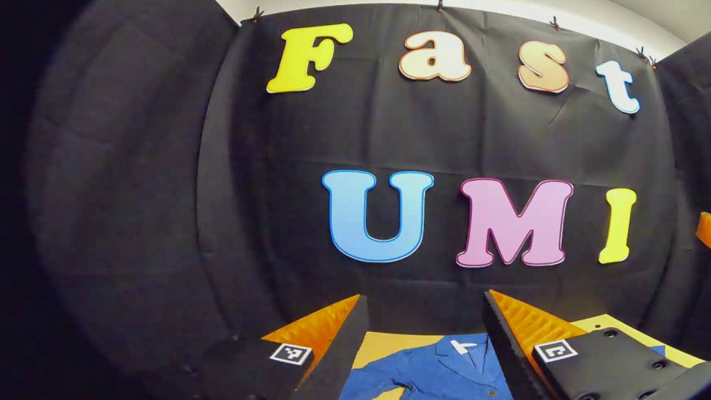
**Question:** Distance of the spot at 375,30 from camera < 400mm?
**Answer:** no

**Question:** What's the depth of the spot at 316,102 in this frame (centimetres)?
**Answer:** 79.1

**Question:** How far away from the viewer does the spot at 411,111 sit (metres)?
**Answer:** 0.717

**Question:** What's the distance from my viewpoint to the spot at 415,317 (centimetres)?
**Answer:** 76.5

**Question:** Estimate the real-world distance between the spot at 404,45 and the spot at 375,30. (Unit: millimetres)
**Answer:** 134

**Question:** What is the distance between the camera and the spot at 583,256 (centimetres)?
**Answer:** 58.0

